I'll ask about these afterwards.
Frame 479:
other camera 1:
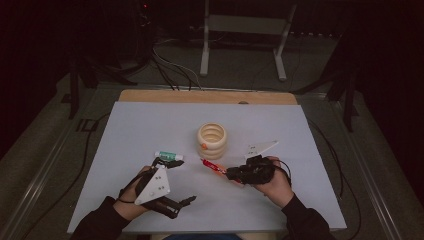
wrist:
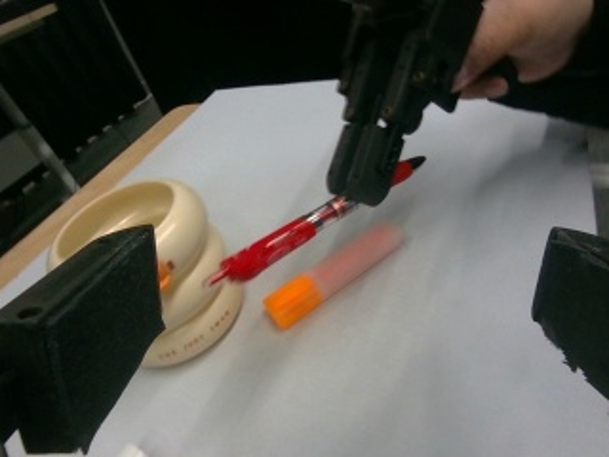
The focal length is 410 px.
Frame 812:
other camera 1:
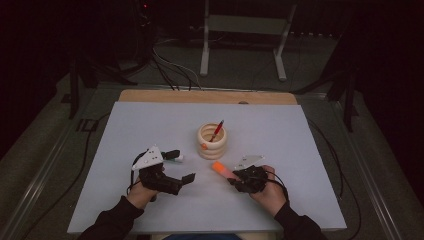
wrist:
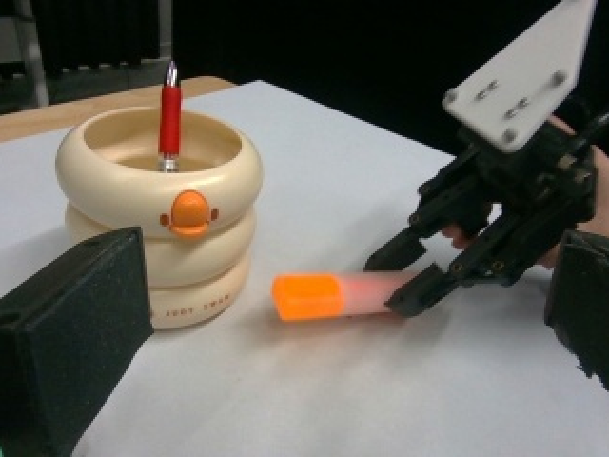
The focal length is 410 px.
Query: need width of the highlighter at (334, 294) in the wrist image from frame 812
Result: about 2.4 cm
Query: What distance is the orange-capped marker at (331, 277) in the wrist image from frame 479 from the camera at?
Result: about 29.3 cm
